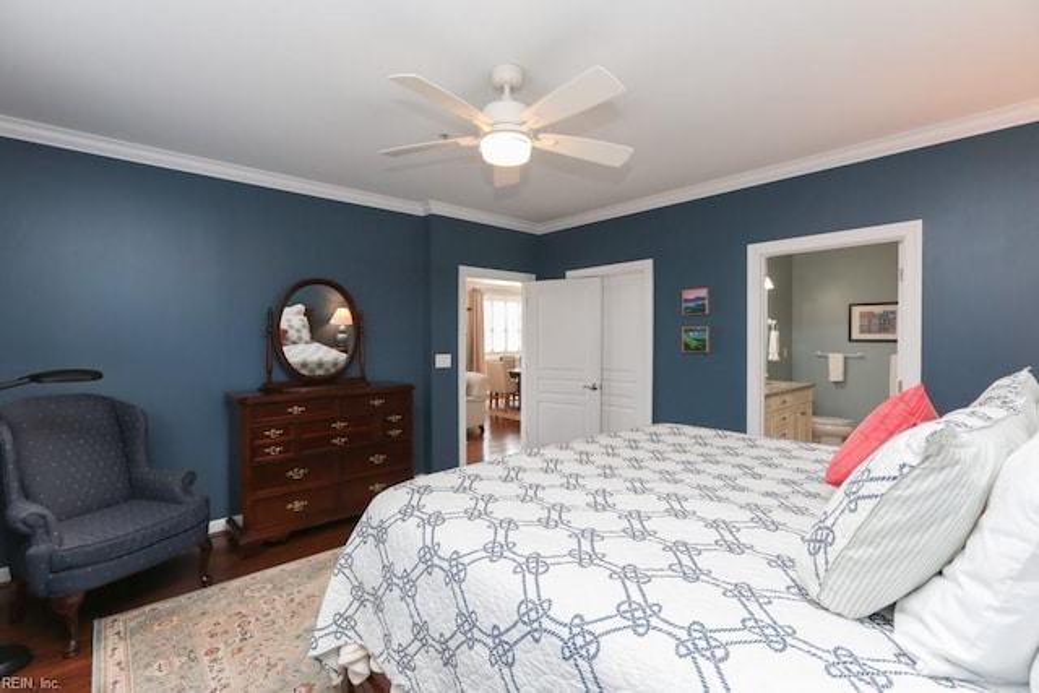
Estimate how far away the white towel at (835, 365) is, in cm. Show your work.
Endpoints: (836, 352), (836, 383)
Physical size ≈ 33.3 cm
Apparent size = 383 - 352 = 31 px
Focal length ≈ 490 px
Distance from the camera = focal length * physical size / apparent size = 490 * 33.3 / 31 = 526.4 cm
